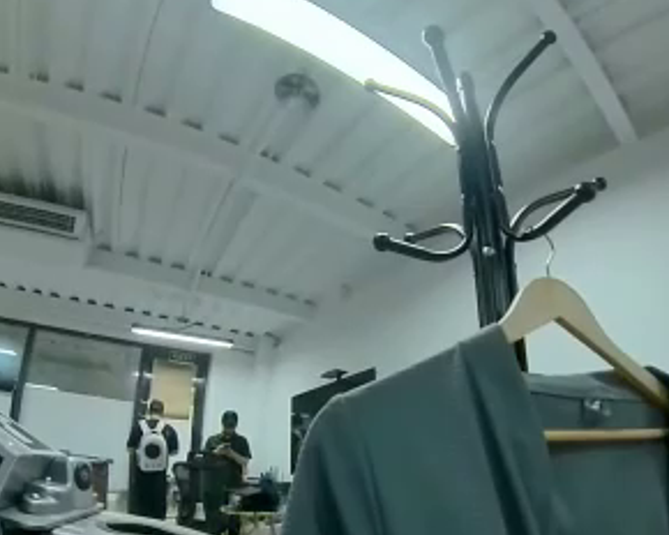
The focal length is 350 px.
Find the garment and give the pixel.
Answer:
(522, 469)

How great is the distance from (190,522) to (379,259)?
9.519 ft

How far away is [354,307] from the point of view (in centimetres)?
337.2

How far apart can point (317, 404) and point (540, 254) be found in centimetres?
197.4

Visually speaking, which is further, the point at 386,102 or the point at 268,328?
the point at 268,328

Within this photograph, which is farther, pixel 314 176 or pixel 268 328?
pixel 268 328

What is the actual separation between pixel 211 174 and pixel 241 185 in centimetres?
21.9

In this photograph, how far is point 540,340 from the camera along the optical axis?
5.076 ft

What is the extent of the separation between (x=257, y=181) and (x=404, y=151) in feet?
3.012

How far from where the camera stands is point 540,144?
1.912 meters

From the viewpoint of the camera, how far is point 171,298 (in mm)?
4207

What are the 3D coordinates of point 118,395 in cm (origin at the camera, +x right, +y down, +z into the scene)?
(-283.6, 142.3, 413.1)

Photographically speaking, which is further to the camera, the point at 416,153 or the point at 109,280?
the point at 109,280

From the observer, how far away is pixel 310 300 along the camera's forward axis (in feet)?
13.636

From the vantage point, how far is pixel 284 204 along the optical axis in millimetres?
2759

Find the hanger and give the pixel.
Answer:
(598, 347)

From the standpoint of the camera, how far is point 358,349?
3.053 metres

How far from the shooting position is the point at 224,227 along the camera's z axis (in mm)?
3044

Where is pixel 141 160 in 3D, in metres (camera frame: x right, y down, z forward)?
(-1.306, -0.772, 2.431)
